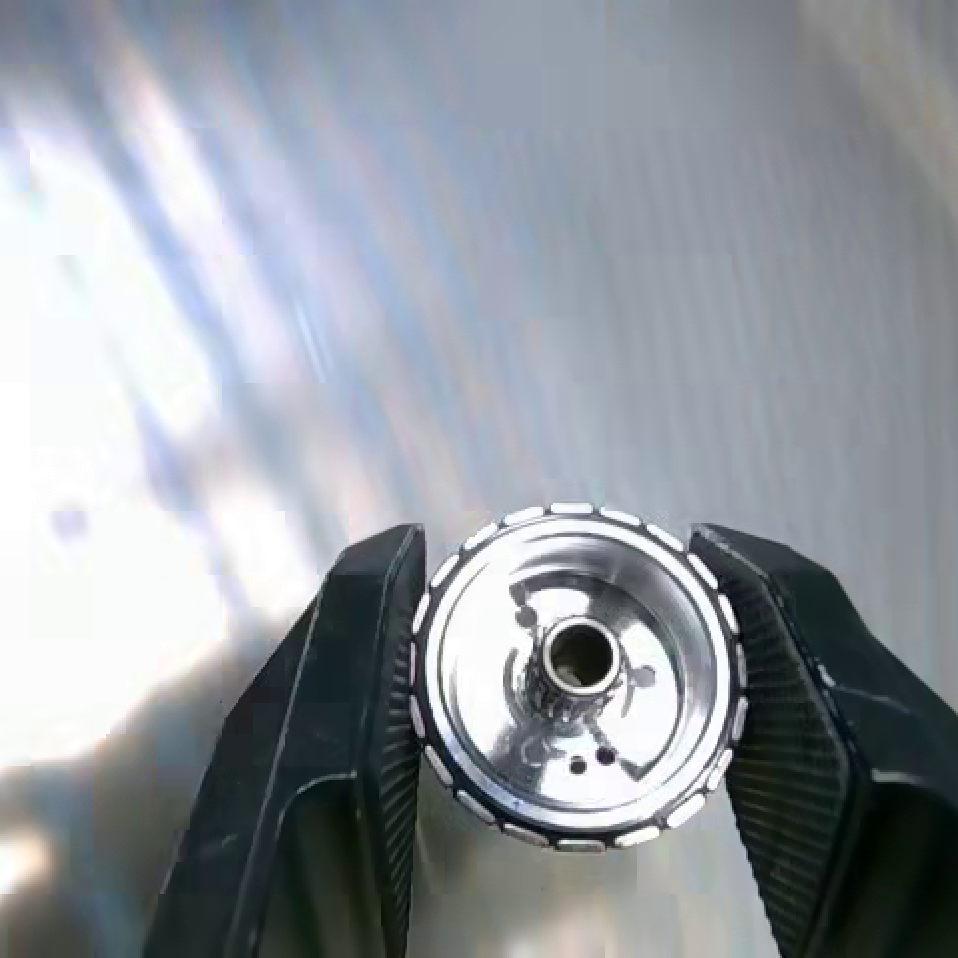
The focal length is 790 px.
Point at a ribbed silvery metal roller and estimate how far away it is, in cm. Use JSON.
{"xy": [581, 703], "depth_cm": 7.9}
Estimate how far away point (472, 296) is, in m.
0.150
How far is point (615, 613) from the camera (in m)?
0.089
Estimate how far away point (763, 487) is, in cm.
15.9
